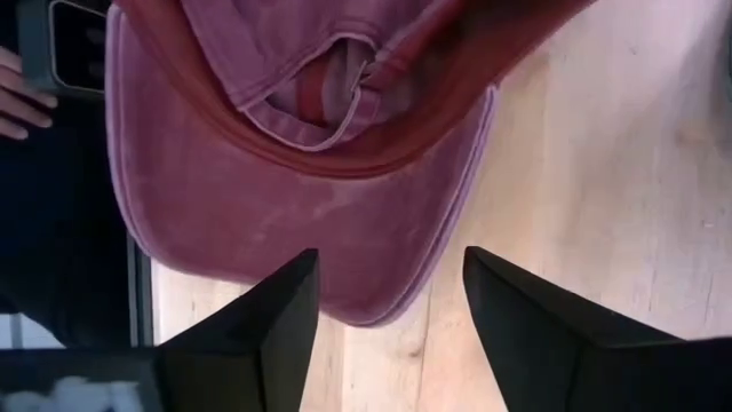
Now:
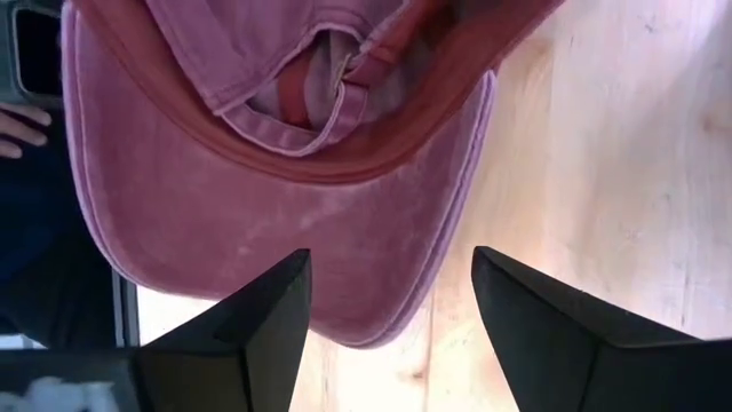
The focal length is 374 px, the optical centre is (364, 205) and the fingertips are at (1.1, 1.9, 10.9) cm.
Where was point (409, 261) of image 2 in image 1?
[413, 251]
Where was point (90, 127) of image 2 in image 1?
[128, 120]
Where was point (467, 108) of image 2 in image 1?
[472, 117]
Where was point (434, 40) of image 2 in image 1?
[443, 51]
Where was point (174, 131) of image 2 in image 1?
[202, 124]
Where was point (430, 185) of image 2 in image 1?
[435, 183]
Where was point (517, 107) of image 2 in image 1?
[514, 115]
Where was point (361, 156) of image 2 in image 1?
[372, 153]
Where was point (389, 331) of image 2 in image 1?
[392, 313]
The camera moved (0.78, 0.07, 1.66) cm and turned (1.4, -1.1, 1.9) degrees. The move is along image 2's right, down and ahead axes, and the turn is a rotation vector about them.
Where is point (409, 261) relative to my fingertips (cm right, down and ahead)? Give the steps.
Same point in image 1: (413, 251)
Lens distortion: small
With the camera's turn undone = (413, 251) rotated by (-1.4, 1.1, -1.9) degrees = (422, 259)
Disparity in x = 422 - 409 = 13 px
Pixels from centre = 422 - 364 = 58 px
Depth = (focal length × move right - pixels from centre × move ahead) / disparity = (374 × 0.78 - 58 × 1.66) / 13 = (291.72 - 96.28) / 13 = 195.44 / 13 = 15.0 cm
Right of the camera = (x - centre x) × depth / focal length = (409 - 364) × 15.0 / 374 = 1.8 cm
Down from the camera = (y - centre y) × depth / focal length = (261 - 205) × 15.0 / 374 = 2.2 cm
Offset = (right, down, depth) - fingertips = (1.8, 2.2, 15.0) - (1.1, 1.9, 10.9) = (0.7, 0.3, 4.1) cm
Between the fingers? no
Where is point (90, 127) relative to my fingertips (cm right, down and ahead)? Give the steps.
Same point in image 1: (128, 120)
Lens distortion: small
With the camera's turn undone = (128, 120) rotated by (-1.4, 1.1, -1.9) degrees = (137, 138)
Disparity in x = 137 - 90 = 47 px
Pixels from centre = 137 - 364 = -227 px
Depth = (focal length × move right - pixels from centre × move ahead) / disparity = (374 × 0.78 - (-227) × 1.66) / 47 = (291.72 - (-376.82)) / 47 = 668.54 / 47 = 14.2 cm
Right of the camera = (x - centre x) × depth / focal length = (90 - 364) × 14.2 / 374 = -10.4 cm
Down from the camera = (y - centre y) × depth / focal length = (127 - 205) × 14.2 / 374 = -3.0 cm
Offset = (right, down, depth) - fingertips = (-10.4, -3.0, 14.2) - (1.1, 1.9, 10.9) = (-11.5, -4.9, 3.3) cm
Between the fingers? no
